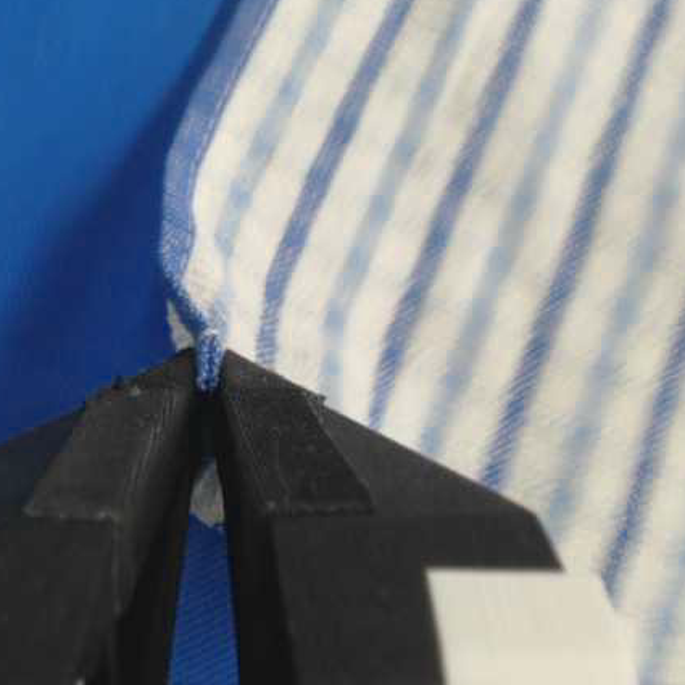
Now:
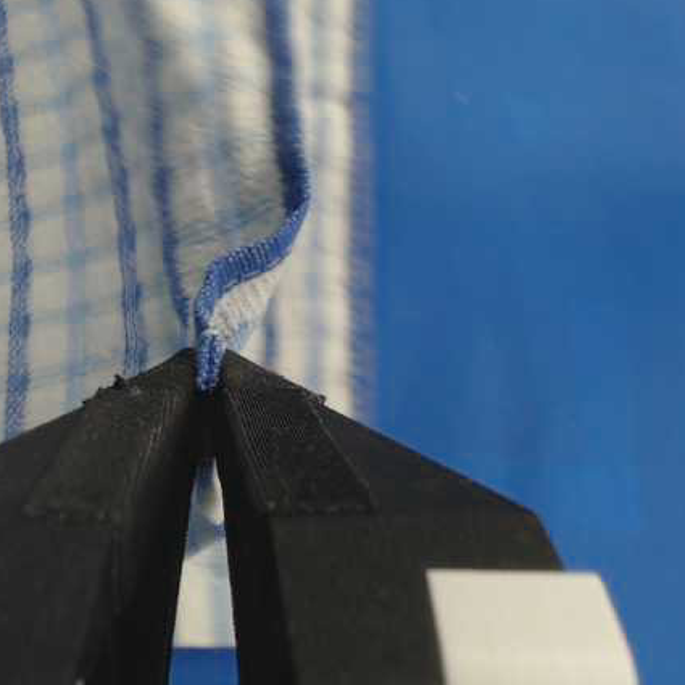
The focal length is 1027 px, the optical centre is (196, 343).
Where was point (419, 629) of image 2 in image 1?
on the gripper
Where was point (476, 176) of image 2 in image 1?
out of view
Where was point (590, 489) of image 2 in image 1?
out of view
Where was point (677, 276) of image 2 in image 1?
out of view
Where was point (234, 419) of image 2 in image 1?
on the gripper
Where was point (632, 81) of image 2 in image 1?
out of view
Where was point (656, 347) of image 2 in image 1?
out of view
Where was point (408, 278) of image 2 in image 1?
out of view
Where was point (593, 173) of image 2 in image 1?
out of view
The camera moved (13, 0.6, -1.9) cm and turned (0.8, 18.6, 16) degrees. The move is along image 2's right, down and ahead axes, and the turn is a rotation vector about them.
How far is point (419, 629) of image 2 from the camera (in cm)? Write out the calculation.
Same point in image 1: it moves with the camera, so can't triangulate
Depth: about 7.6 cm
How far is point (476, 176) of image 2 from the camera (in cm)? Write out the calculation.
Same point in image 1: out of view, so can't triangulate
Depth: about 30.5 cm
